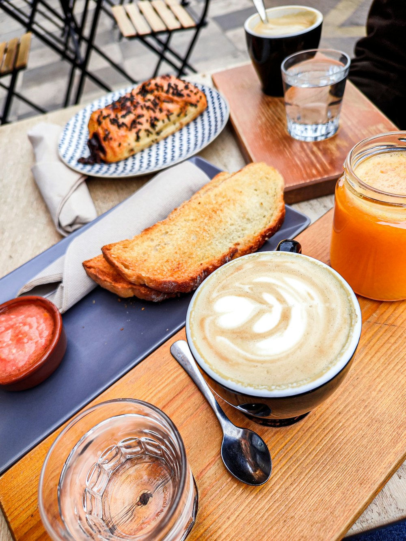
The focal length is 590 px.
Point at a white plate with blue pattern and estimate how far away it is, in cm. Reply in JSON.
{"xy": [150, 154], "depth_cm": 61.5}
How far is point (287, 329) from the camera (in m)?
0.327
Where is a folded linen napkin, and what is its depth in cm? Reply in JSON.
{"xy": [116, 231], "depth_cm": 50.1}
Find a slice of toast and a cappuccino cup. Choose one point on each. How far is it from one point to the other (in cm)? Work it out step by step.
Slice of toast: at (204, 232), depth ≈ 48.2 cm
Cappuccino cup: at (274, 333), depth ≈ 32.7 cm
Gap in the image plane ≈ 7.5 cm
Depth gap = 48.2 − 32.7 = 15.5 cm
Straight-line distance = √(gap in the image plane² + depth gap²) = √(7.5² + 15.5²) = 17.2 cm
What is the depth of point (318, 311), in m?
0.331
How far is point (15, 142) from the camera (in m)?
0.692
